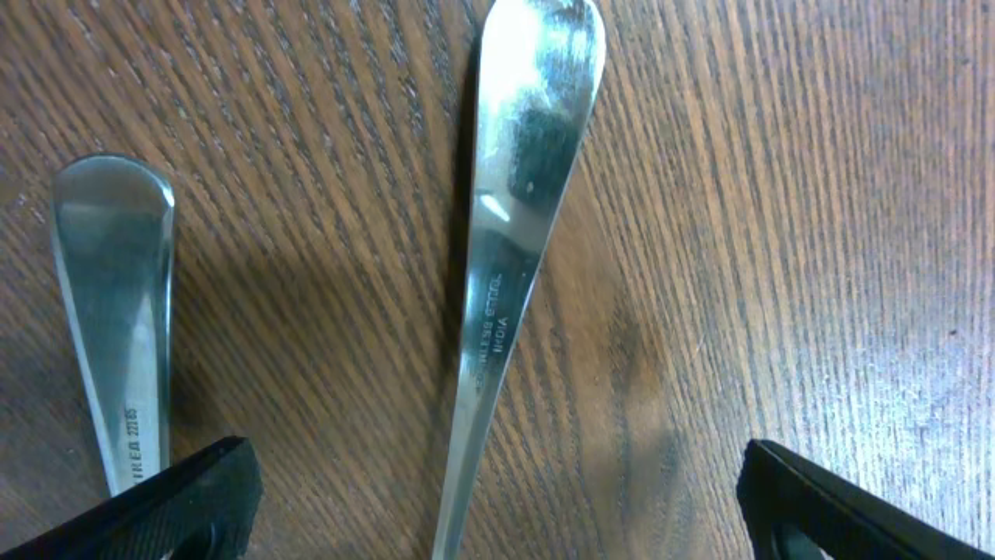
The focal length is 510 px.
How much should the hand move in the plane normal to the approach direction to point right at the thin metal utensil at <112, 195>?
Move 6.2 centimeters left and 5.0 centimeters up.
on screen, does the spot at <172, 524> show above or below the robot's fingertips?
In the picture, the spot at <172, 524> is below the robot's fingertips.
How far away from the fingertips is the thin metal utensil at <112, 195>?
8.0 centimeters, roughly.
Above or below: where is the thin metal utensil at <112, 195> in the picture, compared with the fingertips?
In the picture, the thin metal utensil at <112, 195> is above the fingertips.
